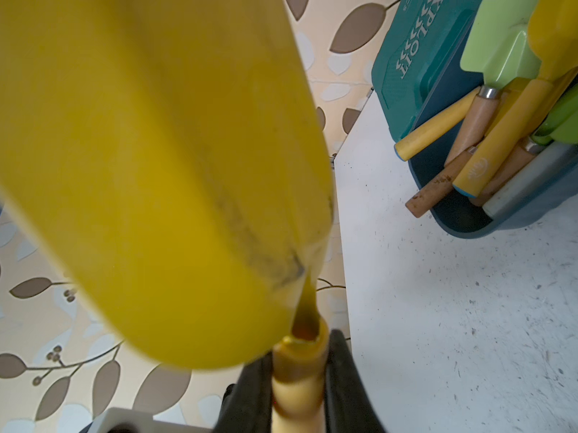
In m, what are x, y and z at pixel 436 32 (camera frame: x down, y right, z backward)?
(-0.203, 0.175, -0.279)

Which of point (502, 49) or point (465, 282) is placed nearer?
point (502, 49)

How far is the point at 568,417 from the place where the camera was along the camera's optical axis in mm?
204

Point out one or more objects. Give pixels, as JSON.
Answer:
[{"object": "blade", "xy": [129, 150]}, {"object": "dark teal box", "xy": [467, 224]}]

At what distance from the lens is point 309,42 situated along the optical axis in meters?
0.494

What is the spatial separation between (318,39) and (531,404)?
0.595 metres

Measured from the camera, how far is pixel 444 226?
0.248 m

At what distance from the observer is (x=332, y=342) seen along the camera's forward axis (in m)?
0.085

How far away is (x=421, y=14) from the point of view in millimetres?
305

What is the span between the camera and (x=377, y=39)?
0.487 metres

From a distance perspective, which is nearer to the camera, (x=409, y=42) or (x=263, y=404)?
(x=263, y=404)

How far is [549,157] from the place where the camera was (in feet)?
0.601

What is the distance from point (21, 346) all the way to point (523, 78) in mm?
1014

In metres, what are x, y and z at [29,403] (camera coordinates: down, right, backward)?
(0.395, -0.590, -0.571)

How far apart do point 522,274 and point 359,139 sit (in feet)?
1.447

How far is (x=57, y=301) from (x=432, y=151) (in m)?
0.882

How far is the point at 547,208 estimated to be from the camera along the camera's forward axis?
0.207 m

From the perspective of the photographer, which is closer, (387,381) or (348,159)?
(387,381)
